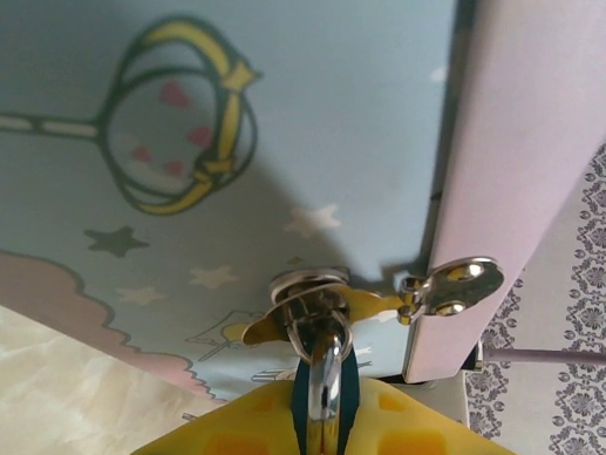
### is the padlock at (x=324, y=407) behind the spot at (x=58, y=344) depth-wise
no

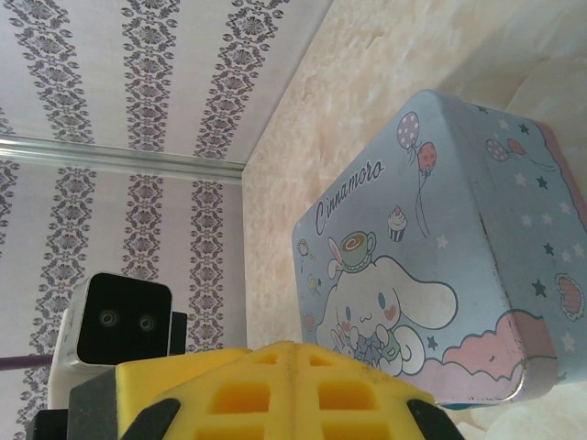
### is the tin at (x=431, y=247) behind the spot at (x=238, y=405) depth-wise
yes

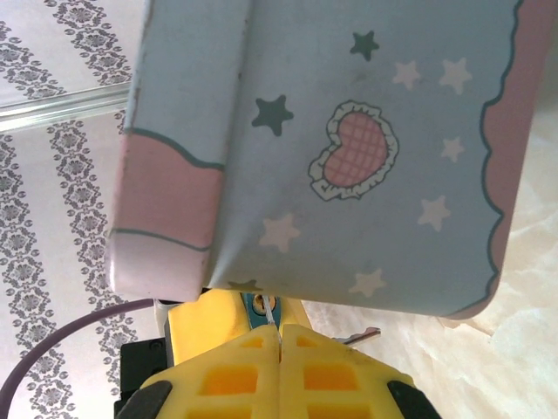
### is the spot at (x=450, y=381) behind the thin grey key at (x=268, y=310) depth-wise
yes

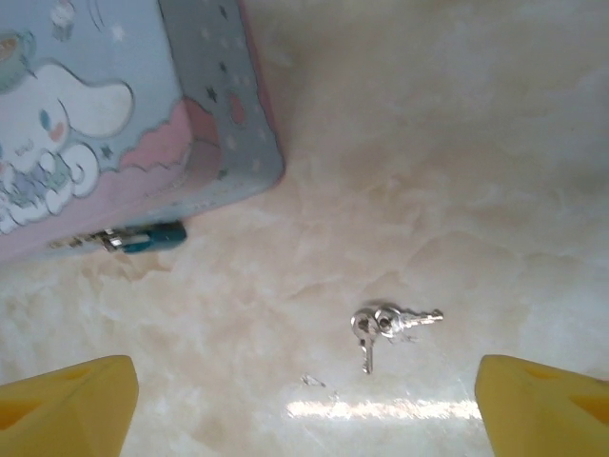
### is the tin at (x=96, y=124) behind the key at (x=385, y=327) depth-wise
no

